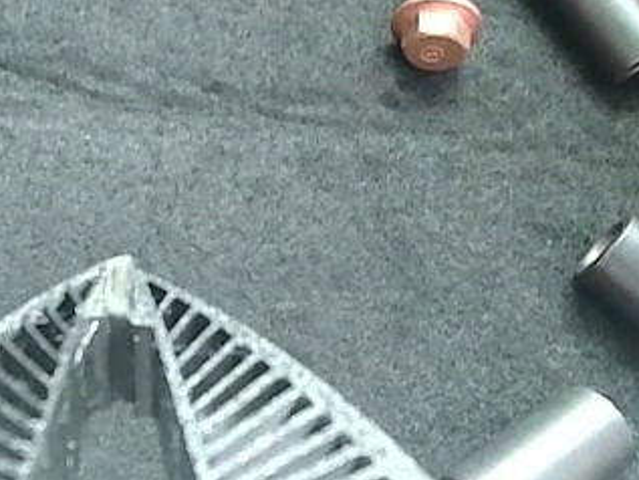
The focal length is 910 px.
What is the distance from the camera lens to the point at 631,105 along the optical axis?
23.1cm

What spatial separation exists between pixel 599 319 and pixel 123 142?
0.354ft

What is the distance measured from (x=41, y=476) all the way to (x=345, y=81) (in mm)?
136

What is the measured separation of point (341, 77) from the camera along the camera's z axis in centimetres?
21.2

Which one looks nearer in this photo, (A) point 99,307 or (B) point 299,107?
(A) point 99,307

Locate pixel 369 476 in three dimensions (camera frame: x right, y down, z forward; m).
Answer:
(0.005, 0.023, 0.093)

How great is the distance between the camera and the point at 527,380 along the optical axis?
0.644ft

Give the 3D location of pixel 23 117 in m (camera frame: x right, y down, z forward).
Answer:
(-0.063, -0.026, 0.187)

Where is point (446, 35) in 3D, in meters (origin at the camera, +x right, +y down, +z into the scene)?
(0.028, -0.046, 0.207)

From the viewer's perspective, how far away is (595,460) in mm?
182

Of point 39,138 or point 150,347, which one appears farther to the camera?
point 39,138

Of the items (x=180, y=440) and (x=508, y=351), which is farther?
(x=508, y=351)

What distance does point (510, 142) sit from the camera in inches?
8.56

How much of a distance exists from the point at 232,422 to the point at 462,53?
134 millimetres

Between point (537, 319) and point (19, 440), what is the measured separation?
132 millimetres

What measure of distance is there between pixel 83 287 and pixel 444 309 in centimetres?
9.7

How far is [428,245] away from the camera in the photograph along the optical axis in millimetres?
202

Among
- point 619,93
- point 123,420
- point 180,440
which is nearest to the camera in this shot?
point 180,440

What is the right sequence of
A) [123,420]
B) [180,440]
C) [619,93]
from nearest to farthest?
[180,440], [123,420], [619,93]

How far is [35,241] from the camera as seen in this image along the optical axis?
0.585ft

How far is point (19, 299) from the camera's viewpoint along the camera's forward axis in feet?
0.569

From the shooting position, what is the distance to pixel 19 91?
189mm
